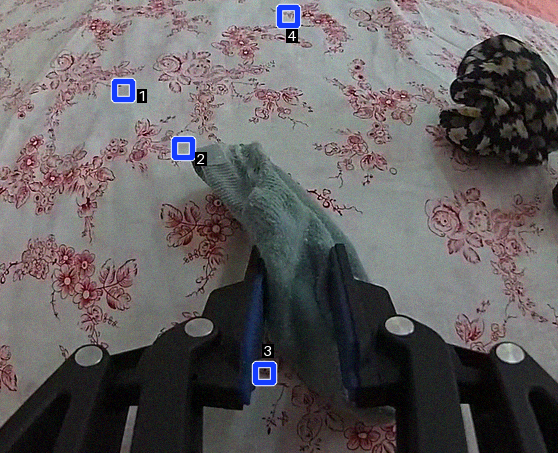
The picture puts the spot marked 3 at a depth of 11.6 cm.
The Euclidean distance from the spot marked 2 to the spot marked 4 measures 14.5 cm.
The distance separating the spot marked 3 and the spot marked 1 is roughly 16.1 cm.
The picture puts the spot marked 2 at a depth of 16.2 cm.
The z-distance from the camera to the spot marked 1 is 18.1 cm.
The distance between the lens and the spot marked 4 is 23.4 cm.
